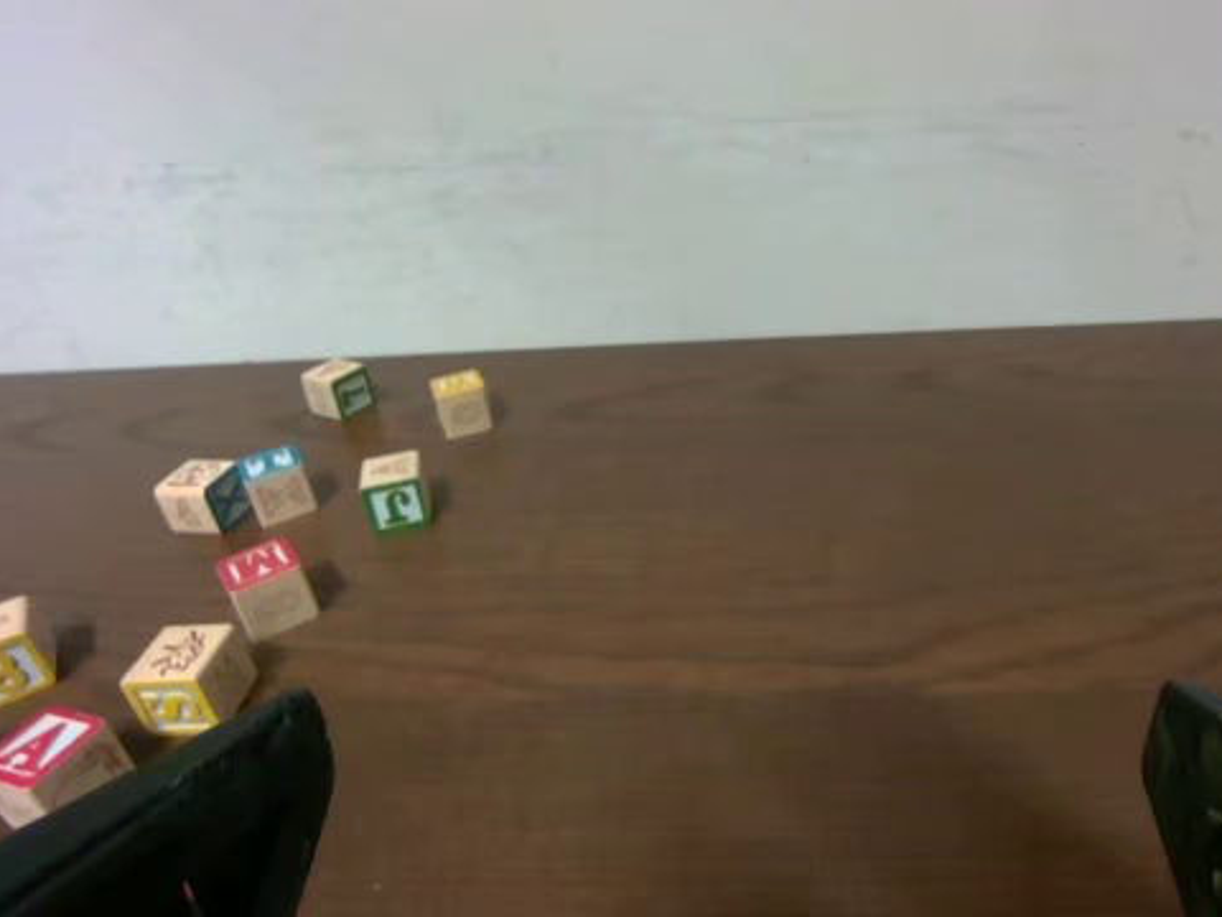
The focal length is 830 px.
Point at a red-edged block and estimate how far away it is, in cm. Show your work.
Location: (260, 574)
Endpoints: (252, 551), (284, 631)
Size in the image = √((284 - 252)² + (631 - 551)²) = 86 px
Real size ≈ 3.9 cm
Depth = focal length · real size / size in the image = 830 · 3.9 / 86 = 37.6 cm
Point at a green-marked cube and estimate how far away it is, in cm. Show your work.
Location: (390, 472)
Endpoints: (386, 457), (403, 529)
Size in the image = √((403 - 386)² + (529 - 457)²) = 74 px
Real size ≈ 3.8 cm
Depth = focal length · real size / size in the image = 830 · 3.8 / 74 = 42.6 cm
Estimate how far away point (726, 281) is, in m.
0.593
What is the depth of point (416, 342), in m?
0.628
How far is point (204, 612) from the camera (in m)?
0.383
